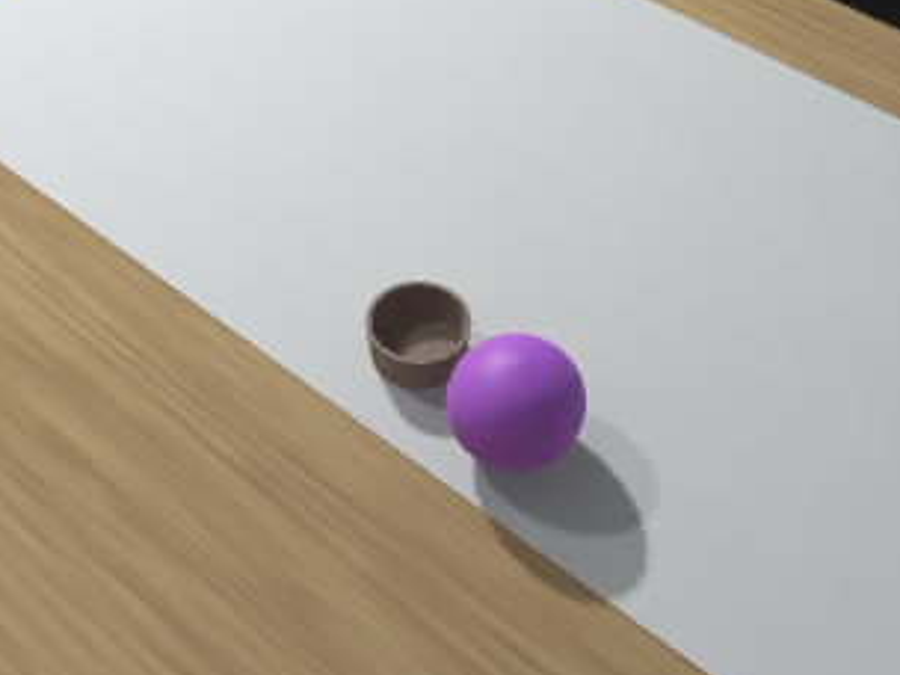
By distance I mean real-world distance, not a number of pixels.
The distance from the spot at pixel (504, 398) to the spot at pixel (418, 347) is 5.8 cm.
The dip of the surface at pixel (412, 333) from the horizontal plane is 0 degrees.
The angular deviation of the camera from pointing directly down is 38 degrees.
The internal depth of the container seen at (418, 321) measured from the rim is 1.3 cm.
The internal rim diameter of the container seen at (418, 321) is 2.9 cm.
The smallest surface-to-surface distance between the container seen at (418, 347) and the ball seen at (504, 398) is 0.7 cm.
